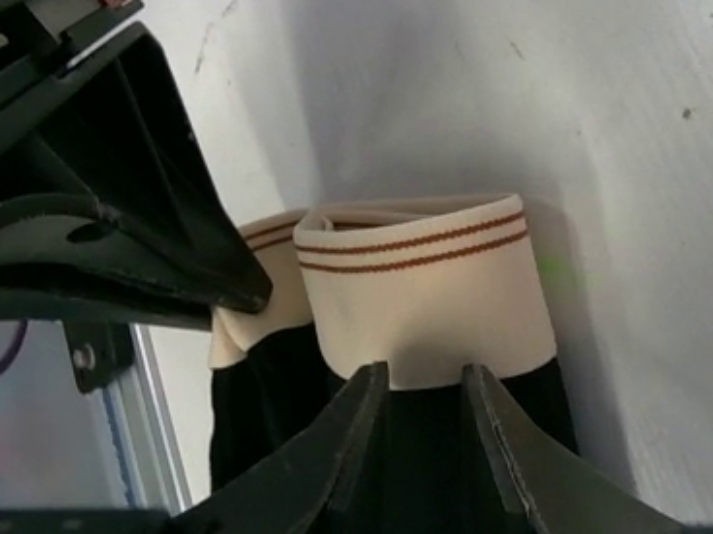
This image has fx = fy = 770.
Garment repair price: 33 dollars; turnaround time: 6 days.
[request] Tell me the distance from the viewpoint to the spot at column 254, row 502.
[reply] 84 millimeters
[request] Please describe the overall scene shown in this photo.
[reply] A black fabric item with a cream band and brown stripes lies on a pale, slightly marked surface. Dark gripper fingers reach towards it from the bottom of the view, and another black mechanical part touches the fabric on the left. A metallic edge is visible at the lower left.
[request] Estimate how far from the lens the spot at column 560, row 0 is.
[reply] 157 millimeters
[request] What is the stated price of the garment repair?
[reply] 33 dollars
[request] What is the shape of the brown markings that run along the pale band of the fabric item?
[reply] Two thin parallel stripes
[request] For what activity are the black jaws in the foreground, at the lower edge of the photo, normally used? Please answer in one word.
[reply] Gripping
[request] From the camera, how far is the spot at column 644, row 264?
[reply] 150 millimeters
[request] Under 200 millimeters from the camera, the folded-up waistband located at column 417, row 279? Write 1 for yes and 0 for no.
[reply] 1
